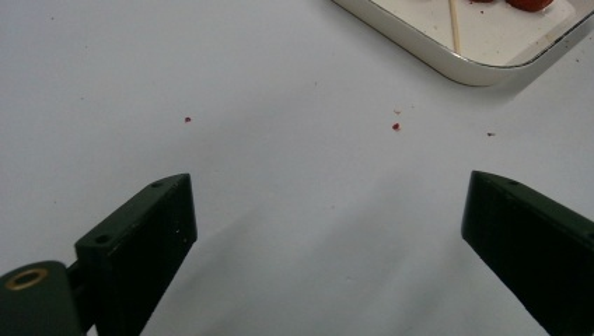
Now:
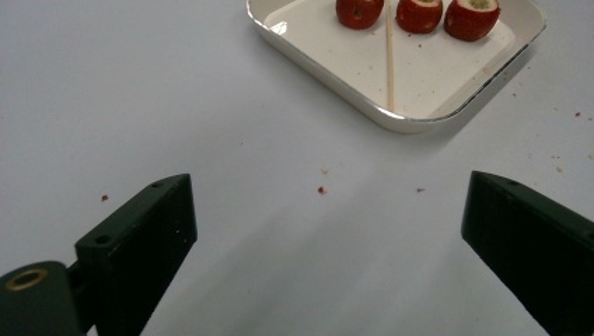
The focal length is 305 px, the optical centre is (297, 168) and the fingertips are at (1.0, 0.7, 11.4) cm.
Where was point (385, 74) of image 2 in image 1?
[451, 33]
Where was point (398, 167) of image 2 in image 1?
[467, 114]
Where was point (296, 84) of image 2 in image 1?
[363, 38]
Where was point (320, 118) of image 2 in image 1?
[388, 67]
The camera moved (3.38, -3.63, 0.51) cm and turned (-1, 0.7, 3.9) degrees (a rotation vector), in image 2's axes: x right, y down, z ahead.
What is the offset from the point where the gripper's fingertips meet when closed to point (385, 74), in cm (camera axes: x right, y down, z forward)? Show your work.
Match in image 1: (451, 33)
Lens distortion: small
Without the rotation = (451, 33) rotated by (1, -0.7, -3.9) degrees = (438, 17)
Shift in y = 17 - 74 = -57 px
Pixels from centre = 17 - 168 = -151 px
Depth = (focal length * move down - pixels from centre * move ahead) / shift = (305 * (-3.63) - (-151) * 0.51) / (-57) = (-1107.15 - (-77.01)) / (-57) = -1030.14 / (-57) = 18.1 cm
Right of the camera = (x - centre x) * depth / focal length = (385 - 297) * 18.1 / 305 = 5.2 cm
Down from the camera = (y - centre y) * depth / focal length = (74 - 168) * 18.1 / 305 = -5.6 cm
From the fingertips = (right, down, depth) - fingertips = (5.2, -5.6, 18.1) - (1.0, 0.7, 11.4) = (4.2, -6.3, 6.7) cm
If I closed now, would that point be between the fingertips? no
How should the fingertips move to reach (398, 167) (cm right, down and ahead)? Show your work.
Match in image 1: (467, 114)
Lens distortion: small
Without the rotation = (467, 114) rotated by (1, -0.7, -3.9) degrees = (459, 98)
Shift in y = 98 - 167 = -69 px
Pixels from centre = 98 - 168 = -70 px
Depth = (focal length * move down - pixels from centre * move ahead) / shift = (305 * (-3.63) - (-70) * 0.51) / (-69) = (-1107.15 - (-35.7)) / (-69) = -1071.45 / (-69) = 15.5 cm
Right of the camera = (x - centre x) * depth / focal length = (398 - 297) * 15.5 / 305 = 5.1 cm
Down from the camera = (y - centre y) * depth / focal length = (167 - 168) * 15.5 / 305 = -0.1 cm
From the fingertips = (right, down, depth) - fingertips = (5.1, -0.1, 15.5) - (1.0, 0.7, 11.4) = (4.1, -0.8, 4.1) cm
If I closed now, would that point be between the fingertips? no
